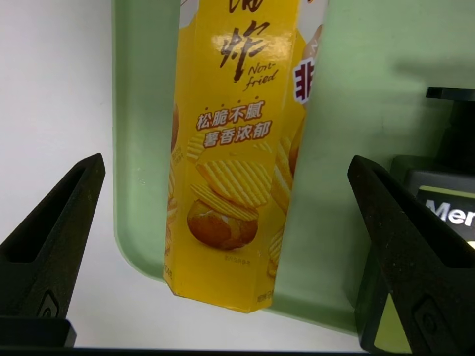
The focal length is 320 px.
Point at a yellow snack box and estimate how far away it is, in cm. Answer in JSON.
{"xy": [248, 38], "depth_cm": 12.4}
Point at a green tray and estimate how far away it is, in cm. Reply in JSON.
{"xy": [403, 46], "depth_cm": 15.7}
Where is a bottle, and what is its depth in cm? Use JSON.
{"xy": [457, 182], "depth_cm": 13.3}
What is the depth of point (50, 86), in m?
0.240
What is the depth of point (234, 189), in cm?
14.2
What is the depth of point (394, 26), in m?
0.156
